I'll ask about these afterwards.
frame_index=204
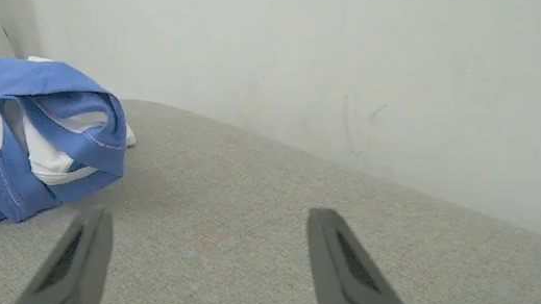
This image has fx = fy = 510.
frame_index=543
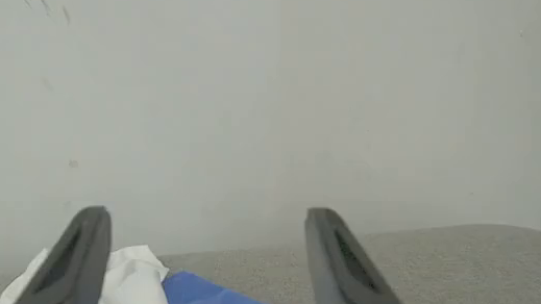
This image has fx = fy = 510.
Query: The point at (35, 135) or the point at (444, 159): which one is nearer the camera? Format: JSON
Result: {"estimate": "point at (35, 135)"}
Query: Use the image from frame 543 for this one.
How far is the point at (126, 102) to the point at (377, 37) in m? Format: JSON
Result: {"estimate_m": 0.254}
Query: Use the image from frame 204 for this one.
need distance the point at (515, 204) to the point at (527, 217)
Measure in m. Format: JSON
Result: {"estimate_m": 0.015}
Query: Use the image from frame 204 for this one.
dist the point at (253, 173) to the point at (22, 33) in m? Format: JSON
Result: {"estimate_m": 0.883}
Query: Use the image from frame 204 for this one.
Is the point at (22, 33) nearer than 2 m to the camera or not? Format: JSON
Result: {"estimate": true}
